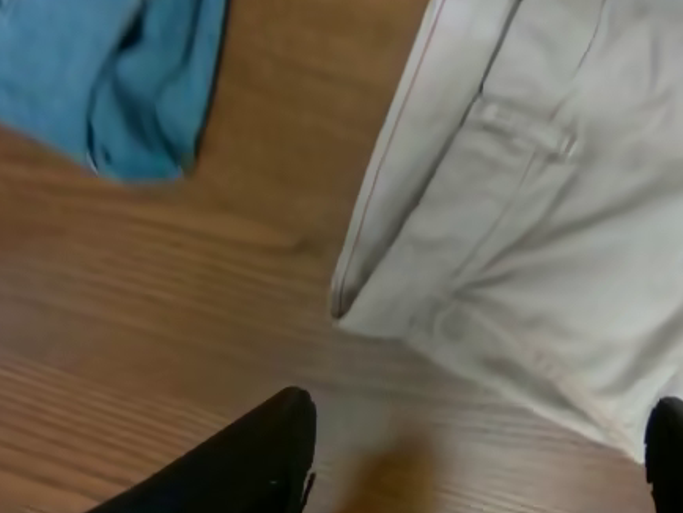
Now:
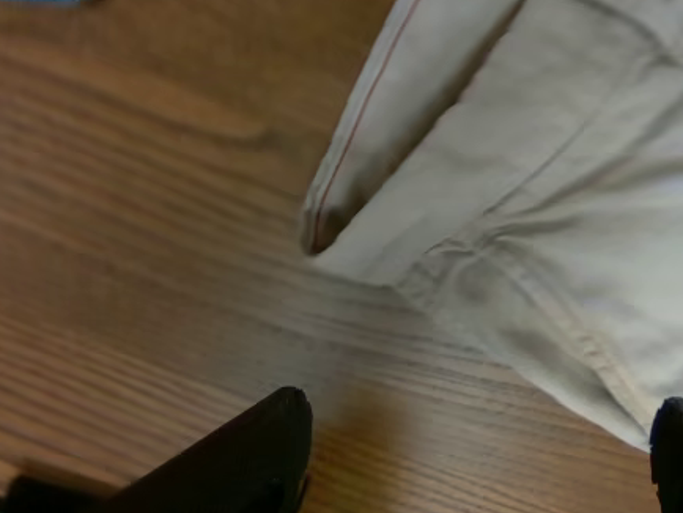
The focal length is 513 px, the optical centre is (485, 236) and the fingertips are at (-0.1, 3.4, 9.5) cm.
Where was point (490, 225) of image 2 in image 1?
[455, 284]
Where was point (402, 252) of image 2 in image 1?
[399, 311]
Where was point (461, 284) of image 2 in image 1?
[445, 328]
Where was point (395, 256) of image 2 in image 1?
[395, 314]
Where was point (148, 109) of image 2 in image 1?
[222, 236]
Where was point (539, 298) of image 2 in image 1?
[498, 331]
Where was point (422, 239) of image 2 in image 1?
[411, 300]
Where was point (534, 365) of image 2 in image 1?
[507, 383]
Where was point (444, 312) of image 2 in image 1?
[439, 352]
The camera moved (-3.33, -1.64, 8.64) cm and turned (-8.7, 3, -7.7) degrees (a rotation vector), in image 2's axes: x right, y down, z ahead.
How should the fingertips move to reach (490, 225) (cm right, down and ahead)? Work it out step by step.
In image 1: (455, 284)
Lens distortion: small
Without the rotation = (455, 284) rotated by (8.7, -3, 7.7) degrees = (427, 200)
Disparity in x = 427 - 490 = -63 px
Pixels from centre = 427 - 485 = -58 px
Depth = (focal length * move right - pixels from centre * move ahead) / disparity = (513 * (-3.33) - (-58) * 8.64) / (-63) = (-1708.29 - (-501.12)) / (-63) = -1207.17 / (-63) = 19.2 cm
Right of the camera = (x - centre x) * depth / focal length = (490 - 485) * 19.2 / 513 = 0.2 cm
Down from the camera = (y - centre y) * depth / focal length = (225 - 236) * 19.2 / 513 = -0.4 cm
From the fingertips = (right, down, depth) - fingertips = (0.2, -0.4, 19.2) - (-0.1, 3.4, 9.5) = (0.3, -3.8, 9.7) cm
Between the fingers? no
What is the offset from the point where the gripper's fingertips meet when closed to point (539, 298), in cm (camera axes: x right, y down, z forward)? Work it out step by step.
In image 1: (498, 331)
Lens distortion: small
Without the rotation = (498, 331) rotated by (8.7, -3, 7.7) degrees = (464, 251)
Disparity in x = 464 - 539 = -75 px
Pixels from centre = 464 - 485 = -21 px
Depth = (focal length * move right - pixels from centre * move ahead) / disparity = (513 * (-3.33) - (-21) * 8.64) / (-75) = (-1708.29 - (-181.44)) / (-75) = -1526.85 / (-75) = 20.4 cm
Right of the camera = (x - centre x) * depth / focal length = (539 - 485) * 20.4 / 513 = 2.1 cm
Down from the camera = (y - centre y) * depth / focal length = (298 - 236) * 20.4 / 513 = 2.5 cm
From the fingertips = (right, down, depth) - fingertips = (2.1, 2.5, 20.4) - (-0.1, 3.4, 9.5) = (2.2, -0.9, 10.9) cm
Between the fingers? no
